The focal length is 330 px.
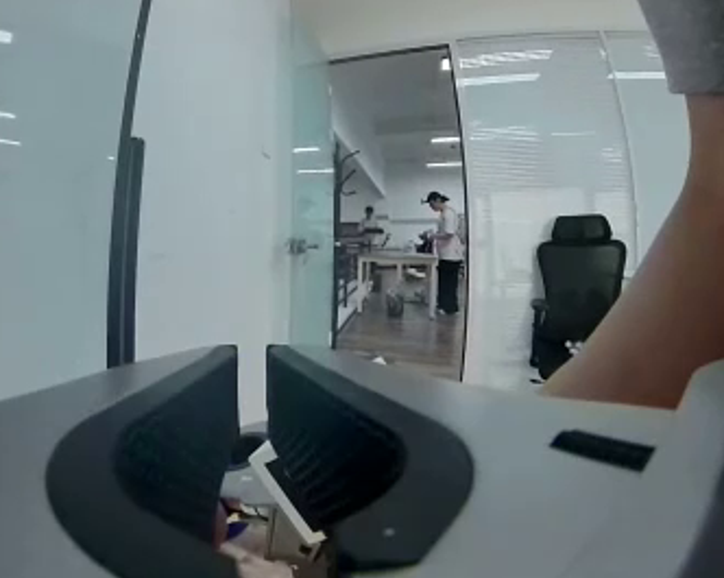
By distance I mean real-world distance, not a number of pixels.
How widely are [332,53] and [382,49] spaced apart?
38.6 cm

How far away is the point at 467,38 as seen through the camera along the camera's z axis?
1945 mm

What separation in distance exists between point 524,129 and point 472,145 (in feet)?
1.275

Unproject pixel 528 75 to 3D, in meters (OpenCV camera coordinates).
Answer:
(1.267, -1.364, 1.988)

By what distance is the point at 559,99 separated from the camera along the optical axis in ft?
6.616

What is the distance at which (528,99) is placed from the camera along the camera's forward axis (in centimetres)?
204.5

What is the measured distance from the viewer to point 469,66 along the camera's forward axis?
6.605 feet

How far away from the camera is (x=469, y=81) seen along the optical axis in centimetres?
205.3

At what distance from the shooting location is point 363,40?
2.002 meters

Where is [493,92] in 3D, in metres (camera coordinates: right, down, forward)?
(1.000, -1.274, 2.058)

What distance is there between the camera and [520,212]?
2.272m

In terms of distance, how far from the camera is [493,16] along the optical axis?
1849 mm

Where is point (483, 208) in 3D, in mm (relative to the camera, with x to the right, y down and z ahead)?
(849, -514, 2283)

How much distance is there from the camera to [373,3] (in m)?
1.902

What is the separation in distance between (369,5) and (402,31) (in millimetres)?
345
